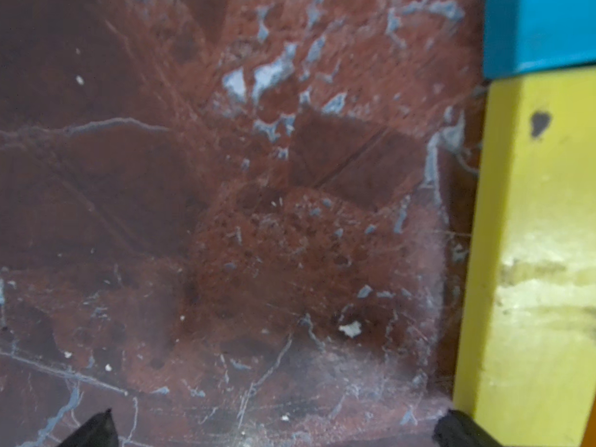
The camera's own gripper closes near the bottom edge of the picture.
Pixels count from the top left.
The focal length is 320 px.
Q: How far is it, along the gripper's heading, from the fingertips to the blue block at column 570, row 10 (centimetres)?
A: It's 0.7 cm.
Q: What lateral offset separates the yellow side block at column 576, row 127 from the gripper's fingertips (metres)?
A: Roughly 0.059 m right.
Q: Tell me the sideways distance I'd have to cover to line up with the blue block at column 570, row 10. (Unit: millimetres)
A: Something like 52 mm right.
